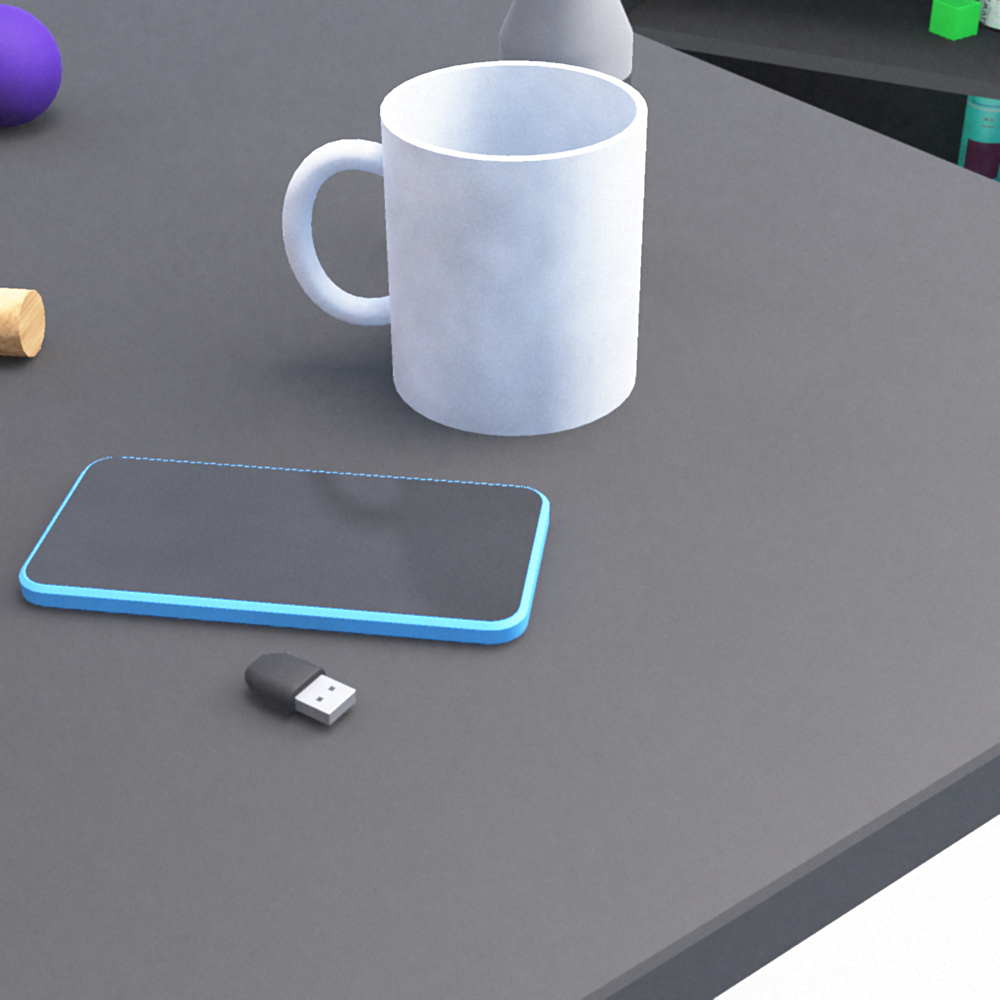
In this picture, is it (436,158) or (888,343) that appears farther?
(888,343)

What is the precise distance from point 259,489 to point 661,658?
145 mm

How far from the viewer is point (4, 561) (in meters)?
0.534

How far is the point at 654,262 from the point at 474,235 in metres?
0.167

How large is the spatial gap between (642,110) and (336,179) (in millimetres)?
238

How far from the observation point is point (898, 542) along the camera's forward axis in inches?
21.24

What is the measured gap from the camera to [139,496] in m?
0.549

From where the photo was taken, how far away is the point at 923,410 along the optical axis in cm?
60.6

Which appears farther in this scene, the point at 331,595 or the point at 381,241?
the point at 381,241

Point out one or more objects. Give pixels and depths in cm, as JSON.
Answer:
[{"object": "USB stick", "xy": [298, 687], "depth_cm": 47.0}, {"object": "phone", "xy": [294, 550], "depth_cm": 52.4}]

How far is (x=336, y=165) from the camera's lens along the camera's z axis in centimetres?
58.3

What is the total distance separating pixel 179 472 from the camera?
0.561 metres

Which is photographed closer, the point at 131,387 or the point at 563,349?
the point at 563,349

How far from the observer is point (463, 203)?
0.548 m

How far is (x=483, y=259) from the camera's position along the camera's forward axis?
557 millimetres

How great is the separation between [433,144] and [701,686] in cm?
23.5

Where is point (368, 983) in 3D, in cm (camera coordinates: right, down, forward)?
(-3.0, 11.2, 39.6)

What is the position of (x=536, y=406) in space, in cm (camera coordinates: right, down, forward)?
(1.2, -3.2, 58.7)
